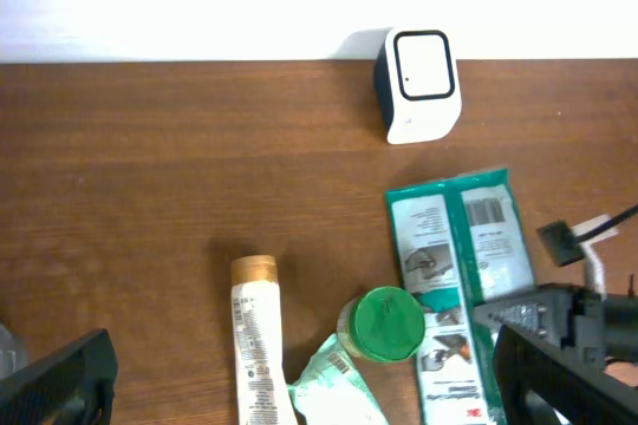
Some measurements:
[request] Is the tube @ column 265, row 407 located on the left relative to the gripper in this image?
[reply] Yes.
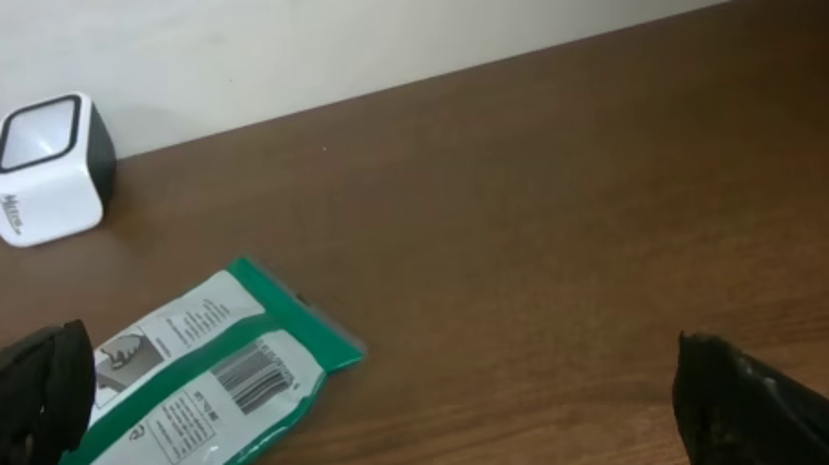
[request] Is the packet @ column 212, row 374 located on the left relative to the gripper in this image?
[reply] Yes.
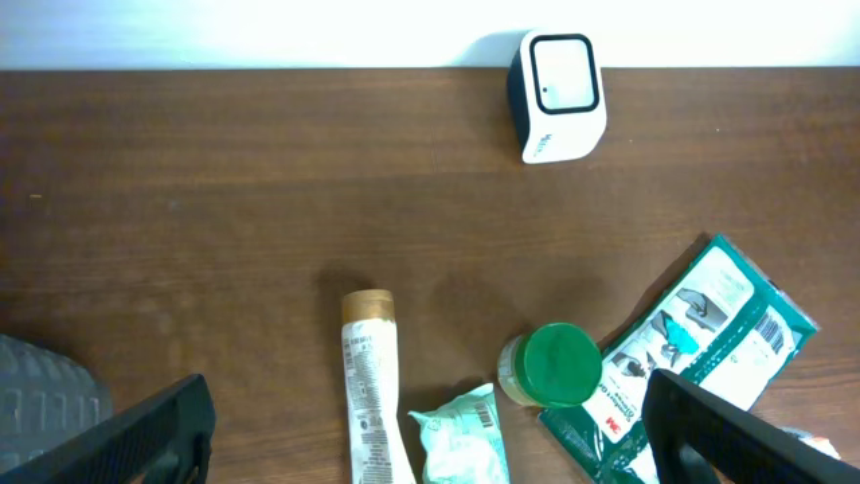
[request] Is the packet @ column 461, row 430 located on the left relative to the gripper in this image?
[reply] No.
